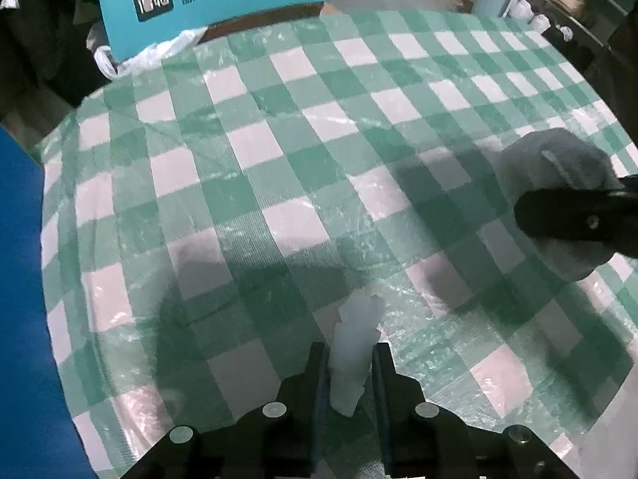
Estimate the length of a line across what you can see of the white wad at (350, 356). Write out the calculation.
Real size ≈ 5.9 cm
Edge pixels: (337, 412), (367, 291)
Size in pixels = √((367 - 337)² + (412 - 291)²) = 125 px
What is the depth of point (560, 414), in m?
0.135
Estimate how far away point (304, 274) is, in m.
0.165
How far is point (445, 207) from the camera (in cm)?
19.4
